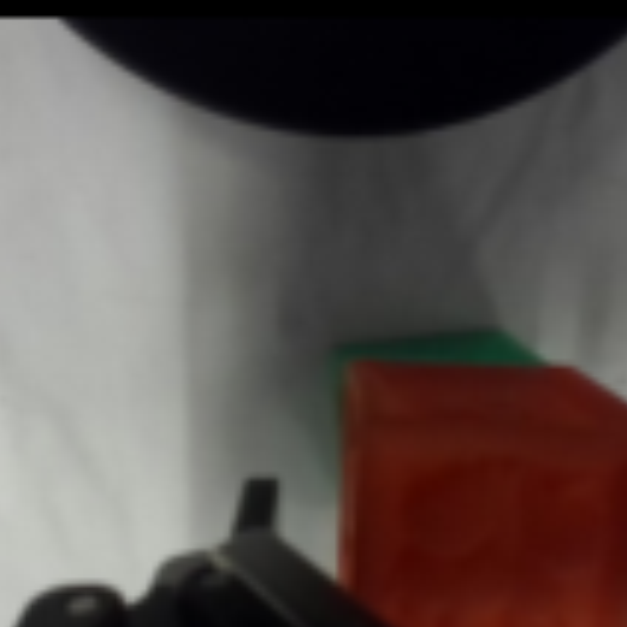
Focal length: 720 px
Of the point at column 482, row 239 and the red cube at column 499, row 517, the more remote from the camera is the point at column 482, row 239.
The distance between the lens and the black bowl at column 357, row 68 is 17.4cm.
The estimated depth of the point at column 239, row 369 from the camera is 22.1cm.
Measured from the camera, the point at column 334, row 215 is 21.5cm away.
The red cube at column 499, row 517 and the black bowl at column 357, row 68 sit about 10.9cm from each other.
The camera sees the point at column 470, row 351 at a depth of 20.6cm.
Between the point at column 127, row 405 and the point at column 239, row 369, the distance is 3.7cm.
